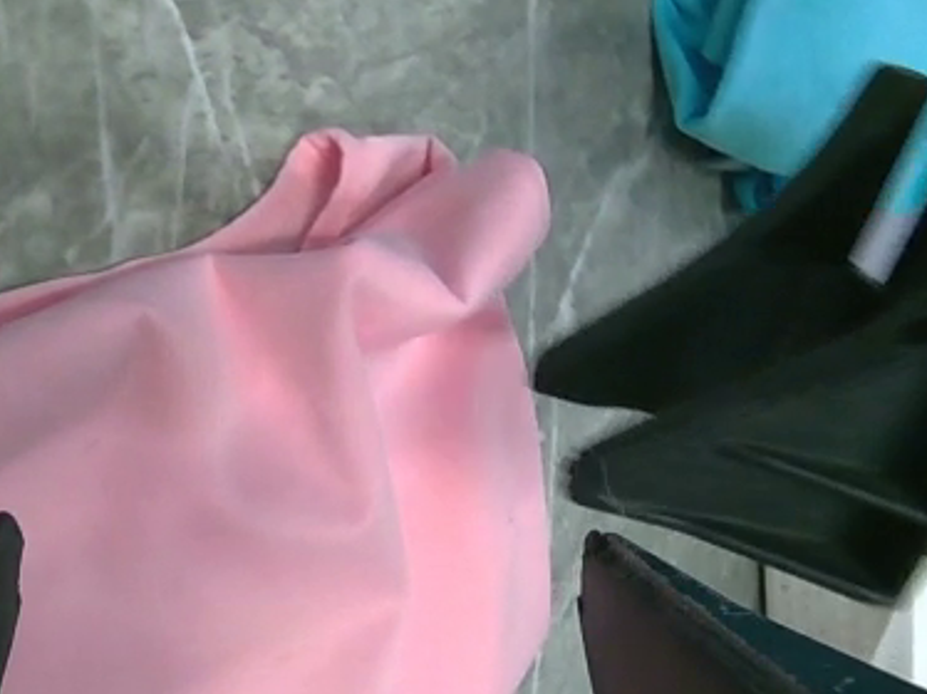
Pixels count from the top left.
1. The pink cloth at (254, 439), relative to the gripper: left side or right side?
left
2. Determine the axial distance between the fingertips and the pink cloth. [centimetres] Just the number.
6.7
